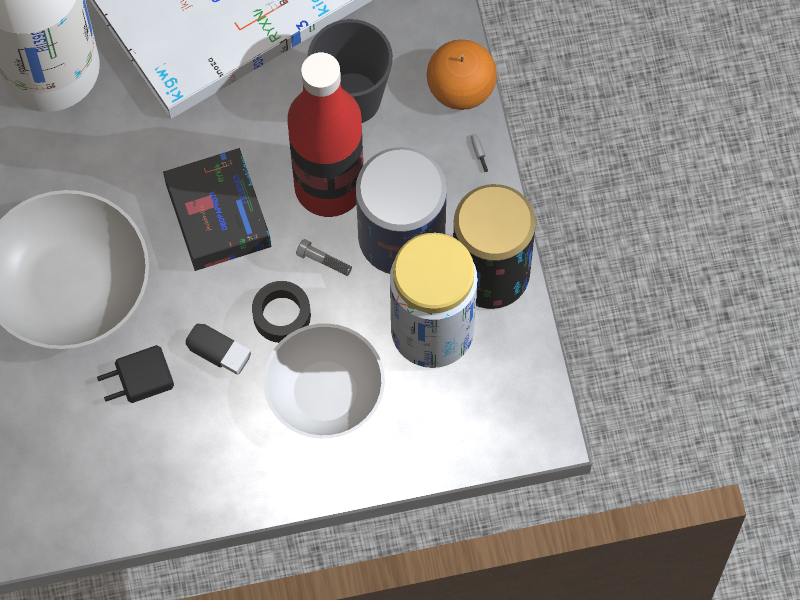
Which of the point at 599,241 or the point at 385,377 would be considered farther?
the point at 599,241

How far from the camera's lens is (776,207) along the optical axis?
3.037m

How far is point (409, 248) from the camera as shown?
2207 millimetres

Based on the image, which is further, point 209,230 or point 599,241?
point 599,241

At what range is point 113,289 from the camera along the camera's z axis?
2345 mm

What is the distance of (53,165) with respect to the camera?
2.390 m

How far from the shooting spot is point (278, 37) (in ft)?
7.895

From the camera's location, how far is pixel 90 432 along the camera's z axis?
2306 mm

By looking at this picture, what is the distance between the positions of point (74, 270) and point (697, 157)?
0.938 metres

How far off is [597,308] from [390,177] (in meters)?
0.773

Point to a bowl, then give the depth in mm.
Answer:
(324, 381), 2316 mm

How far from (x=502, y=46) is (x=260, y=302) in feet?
2.831

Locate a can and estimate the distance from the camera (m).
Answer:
(398, 203), 2.257 m

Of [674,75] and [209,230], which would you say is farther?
[674,75]

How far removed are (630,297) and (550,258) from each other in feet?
0.317

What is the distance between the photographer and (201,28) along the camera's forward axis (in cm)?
241.0

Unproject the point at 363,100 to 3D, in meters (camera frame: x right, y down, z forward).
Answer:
(-0.031, -0.168, 2.338)

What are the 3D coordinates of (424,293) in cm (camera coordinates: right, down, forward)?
(1.9, -0.5, 219.4)

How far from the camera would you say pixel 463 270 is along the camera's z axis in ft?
7.218
